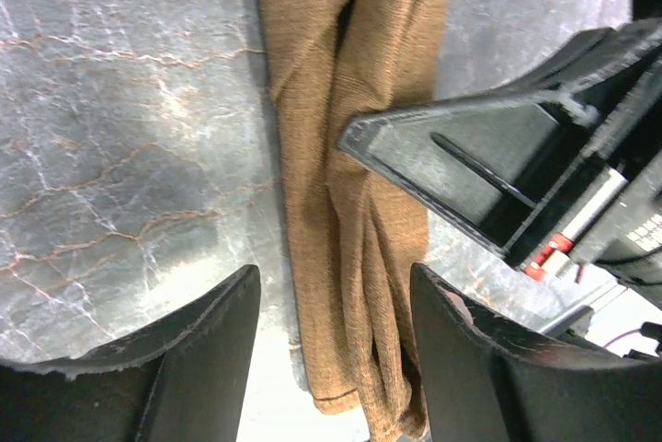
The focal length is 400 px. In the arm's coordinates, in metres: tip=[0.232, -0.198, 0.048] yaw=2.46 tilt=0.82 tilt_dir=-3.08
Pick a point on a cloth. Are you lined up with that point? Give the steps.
Cloth: pixel (352, 50)
Where the gripper would land if it went straight down: (276, 238)
Gap right in the image ≈ 0.023 m
Gap up in the image ≈ 0.078 m
Image right, in the arm's axes = (cos(yaw), sin(yaw)) = (cos(2.46), sin(2.46)) = (-0.777, 0.630)
Image up, in the arm's axes = (-sin(yaw), cos(yaw)) = (-0.630, -0.777)
Move = gap right × image right + gap up × image up = 0.023 × (-0.777, 0.630) + 0.078 × (-0.630, -0.777) = (-0.067, -0.046) m
Target = tip + move = (0.232, -0.198) + (-0.067, -0.046) = (0.165, -0.244) m
Length of the move = √((-0.067)² + (-0.046)²) = 0.081 m
Lined up (within 0.02 m)? 0.081 ≥ 0.02, so no
